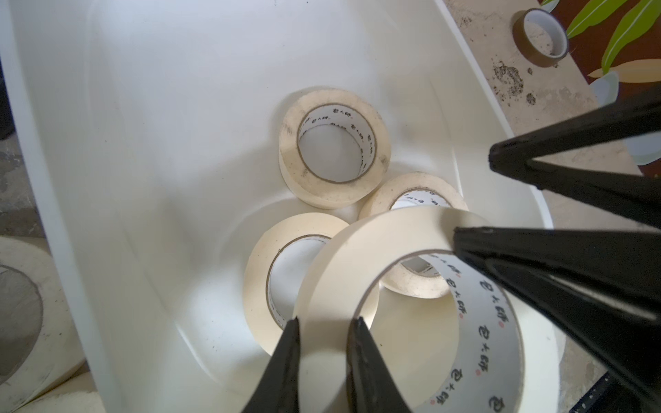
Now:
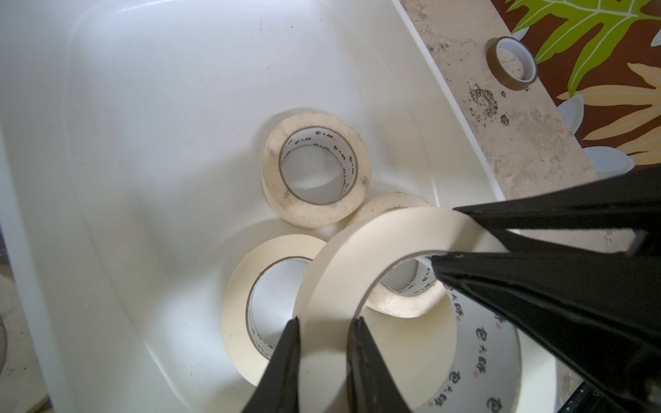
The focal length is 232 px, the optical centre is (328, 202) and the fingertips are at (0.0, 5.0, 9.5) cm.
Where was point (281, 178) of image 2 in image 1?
[299, 156]
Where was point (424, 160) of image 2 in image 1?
[445, 138]
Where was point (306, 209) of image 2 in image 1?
[325, 187]
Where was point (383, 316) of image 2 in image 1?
[401, 298]
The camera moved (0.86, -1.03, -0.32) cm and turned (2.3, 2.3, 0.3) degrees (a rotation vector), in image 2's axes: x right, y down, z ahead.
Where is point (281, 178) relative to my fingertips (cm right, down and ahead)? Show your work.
In image 1: (299, 156)
Lens distortion: small
With the camera's turn undone = (299, 156) rotated by (-2.3, -2.3, -0.3) degrees = (290, 166)
Parallax in y = 166 - 178 = -12 px
Pixels from centre = 166 - 202 = -36 px
Depth = (focal length * move down - pixels from centre * move ahead) / parallax = (232 * (-1.03) - (-36) * (-0.32)) / (-12) = (-238.96 - 11.52) / (-12) = -250.48 / (-12) = 20.9 cm
Right of the camera: about -4.2 cm
Down from the camera: about -2.0 cm
Offset = (right, down, depth) - fingertips = (-4.2, -2.0, 20.9) - (0.0, 5.0, 9.5) = (-4.2, -7.0, 11.4) cm
Between the fingers? no
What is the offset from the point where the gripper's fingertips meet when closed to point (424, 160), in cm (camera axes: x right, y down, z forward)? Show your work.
In image 1: (445, 138)
Lens distortion: small, but non-square pixels can throw off triangulation
Estimated depth: about 26.8 cm
Right of the camera: about 11.1 cm
Down from the camera: about -4.6 cm
Offset = (right, down, depth) - fingertips = (11.1, -4.6, 26.8) - (0.0, 5.0, 9.5) = (11.1, -9.6, 17.3) cm
Between the fingers? no
